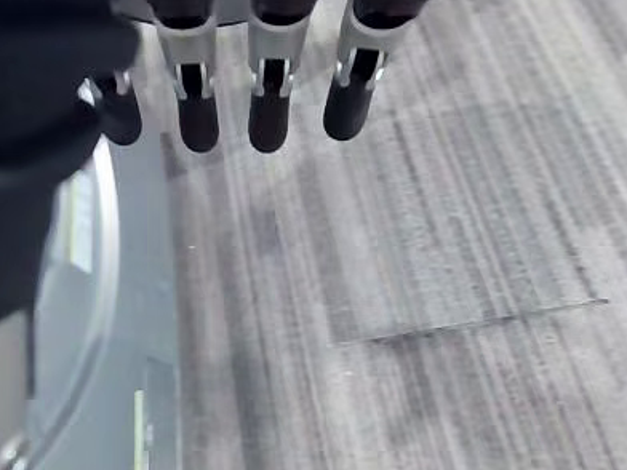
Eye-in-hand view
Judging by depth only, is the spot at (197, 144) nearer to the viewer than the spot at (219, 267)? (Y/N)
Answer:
Y.
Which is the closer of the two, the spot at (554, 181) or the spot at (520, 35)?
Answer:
The nearer one is the spot at (554, 181).
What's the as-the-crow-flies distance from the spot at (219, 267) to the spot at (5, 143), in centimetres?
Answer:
Best guess: 53.1 cm.
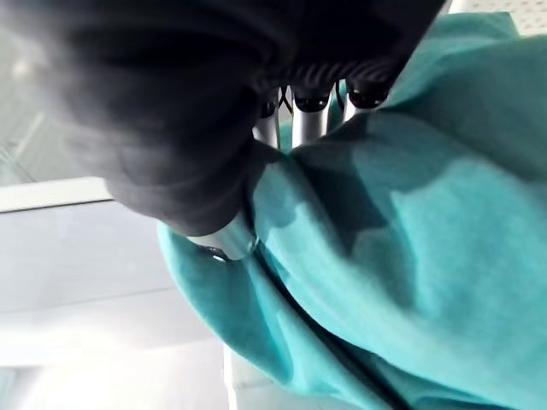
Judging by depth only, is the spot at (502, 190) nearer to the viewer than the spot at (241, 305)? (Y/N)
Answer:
Y.
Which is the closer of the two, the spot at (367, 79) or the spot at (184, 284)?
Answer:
The nearer one is the spot at (367, 79).
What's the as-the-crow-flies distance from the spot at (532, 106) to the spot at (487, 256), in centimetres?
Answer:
Best guess: 4.5 cm.
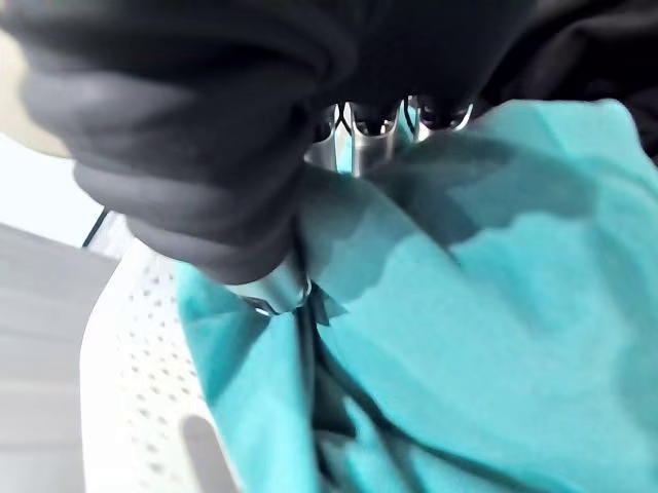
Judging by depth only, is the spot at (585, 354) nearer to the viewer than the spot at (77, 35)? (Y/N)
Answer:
N.
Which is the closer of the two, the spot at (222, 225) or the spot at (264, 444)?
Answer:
The nearer one is the spot at (222, 225).
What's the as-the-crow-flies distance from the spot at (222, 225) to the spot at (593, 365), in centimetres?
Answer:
Best guess: 10.0 cm.
